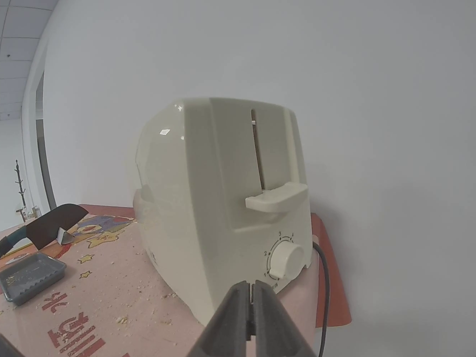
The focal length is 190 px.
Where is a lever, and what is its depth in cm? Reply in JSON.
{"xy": [276, 195], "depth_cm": 12.2}
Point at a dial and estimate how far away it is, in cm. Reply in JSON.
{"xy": [283, 260], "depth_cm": 12.7}
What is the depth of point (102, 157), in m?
0.612
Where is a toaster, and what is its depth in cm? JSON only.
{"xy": [217, 200], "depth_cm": 10.7}
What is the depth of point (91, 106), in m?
0.588
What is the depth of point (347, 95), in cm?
26.7
